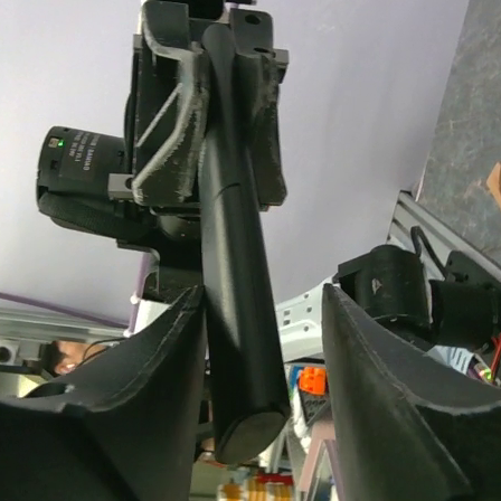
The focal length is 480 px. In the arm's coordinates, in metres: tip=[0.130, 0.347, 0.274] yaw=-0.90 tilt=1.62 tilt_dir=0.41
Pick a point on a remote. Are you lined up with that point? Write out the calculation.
Remote: at (233, 228)
Where the gripper would land if lowered vertically: right of the picture
Error right in the picture ≈ 0.027 m, after correcting for the viewing angle (in raw pixels, the point is left of the landing spot)
Error up in the picture ≈ -0.006 m
Picture right, in the arm's axes = (cos(yaw), sin(yaw)) = (cos(-0.90), sin(-0.90)) = (0.622, -0.783)
Picture up, in the arm's axes = (-sin(yaw), cos(yaw)) = (0.783, 0.622)
Move = error right × picture right + error up × picture up = 0.027 × (0.622, -0.783) + (-0.006) × (0.783, 0.622) = (0.012, -0.025) m
Target = tip + move = (0.130, 0.347) + (0.012, -0.025) = (0.142, 0.322) m
Distance to move = √(0.012² + (-0.025)²) = 0.028 m
Lined up (within 0.02 m)? 0.028 ≥ 0.02, so no
